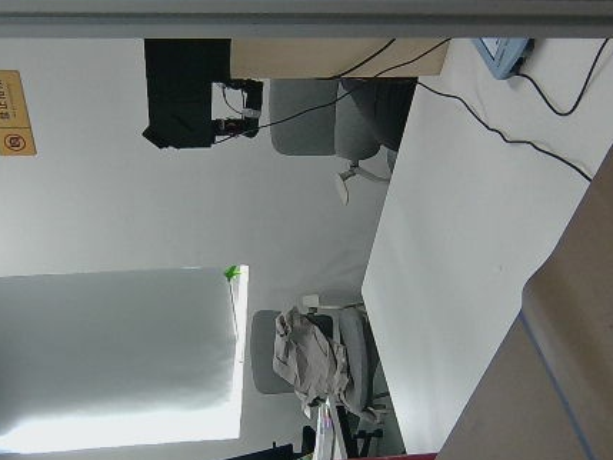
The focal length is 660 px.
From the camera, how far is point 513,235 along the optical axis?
1.023 metres

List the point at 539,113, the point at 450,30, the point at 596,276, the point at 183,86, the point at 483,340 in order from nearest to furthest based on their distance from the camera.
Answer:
1. the point at 450,30
2. the point at 596,276
3. the point at 539,113
4. the point at 483,340
5. the point at 183,86

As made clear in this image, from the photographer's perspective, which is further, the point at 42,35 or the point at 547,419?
the point at 547,419

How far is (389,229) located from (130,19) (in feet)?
3.925

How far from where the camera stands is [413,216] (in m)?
1.428

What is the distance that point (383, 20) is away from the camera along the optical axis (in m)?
0.478

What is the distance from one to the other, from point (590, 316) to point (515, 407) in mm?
200

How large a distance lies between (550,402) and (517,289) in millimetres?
297

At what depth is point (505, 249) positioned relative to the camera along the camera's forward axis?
1049 millimetres

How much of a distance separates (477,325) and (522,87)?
399 millimetres

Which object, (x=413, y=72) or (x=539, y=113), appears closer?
(x=539, y=113)

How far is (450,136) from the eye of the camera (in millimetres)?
1230

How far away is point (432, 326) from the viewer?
134.8cm

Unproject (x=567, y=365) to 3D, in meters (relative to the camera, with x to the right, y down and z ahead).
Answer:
(0.272, 0.142, 0.710)

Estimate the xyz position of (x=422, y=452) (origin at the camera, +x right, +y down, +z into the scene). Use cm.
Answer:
(24.6, 47.5, 141.6)

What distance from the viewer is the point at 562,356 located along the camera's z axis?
0.721 metres

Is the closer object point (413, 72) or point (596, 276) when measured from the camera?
point (596, 276)

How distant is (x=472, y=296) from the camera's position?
1.163m

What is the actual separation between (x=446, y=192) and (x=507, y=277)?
26.2cm

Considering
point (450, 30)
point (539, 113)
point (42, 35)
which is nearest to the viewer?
point (42, 35)

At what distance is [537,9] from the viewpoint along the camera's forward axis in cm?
48.6

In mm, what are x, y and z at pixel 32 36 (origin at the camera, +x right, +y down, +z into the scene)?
(-183, -129, 433)

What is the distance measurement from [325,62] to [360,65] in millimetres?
65
